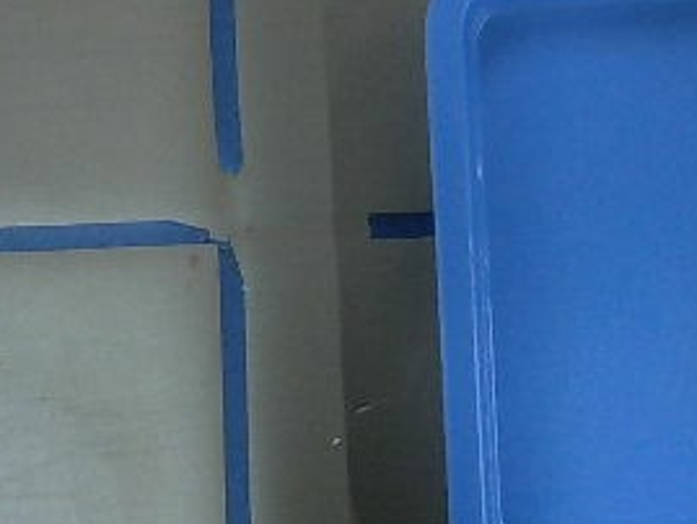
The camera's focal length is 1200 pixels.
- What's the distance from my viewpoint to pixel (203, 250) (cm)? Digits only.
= 48.0
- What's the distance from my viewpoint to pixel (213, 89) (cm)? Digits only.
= 47.7
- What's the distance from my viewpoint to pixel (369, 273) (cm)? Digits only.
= 48.6
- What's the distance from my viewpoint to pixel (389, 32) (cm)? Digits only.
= 48.1
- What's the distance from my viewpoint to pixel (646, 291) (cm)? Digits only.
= 49.4
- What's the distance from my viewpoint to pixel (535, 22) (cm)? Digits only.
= 48.3
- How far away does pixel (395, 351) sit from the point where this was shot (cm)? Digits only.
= 48.9
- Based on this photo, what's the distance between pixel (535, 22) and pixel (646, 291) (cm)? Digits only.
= 11.7
